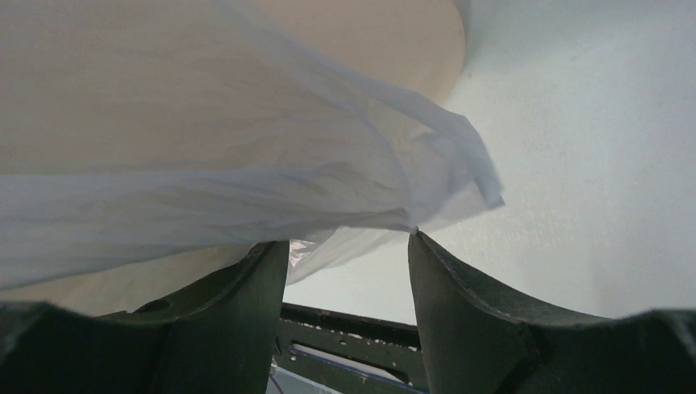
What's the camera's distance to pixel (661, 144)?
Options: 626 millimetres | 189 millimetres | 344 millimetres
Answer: 189 millimetres
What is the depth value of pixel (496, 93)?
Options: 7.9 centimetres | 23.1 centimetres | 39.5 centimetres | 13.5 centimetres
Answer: 23.1 centimetres
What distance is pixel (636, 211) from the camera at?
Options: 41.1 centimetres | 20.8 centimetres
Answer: 20.8 centimetres
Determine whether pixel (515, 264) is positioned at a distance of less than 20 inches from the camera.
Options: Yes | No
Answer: Yes
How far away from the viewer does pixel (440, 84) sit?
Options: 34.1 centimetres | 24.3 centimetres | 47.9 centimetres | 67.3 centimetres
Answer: 24.3 centimetres
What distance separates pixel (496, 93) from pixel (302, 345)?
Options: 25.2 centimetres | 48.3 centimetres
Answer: 48.3 centimetres
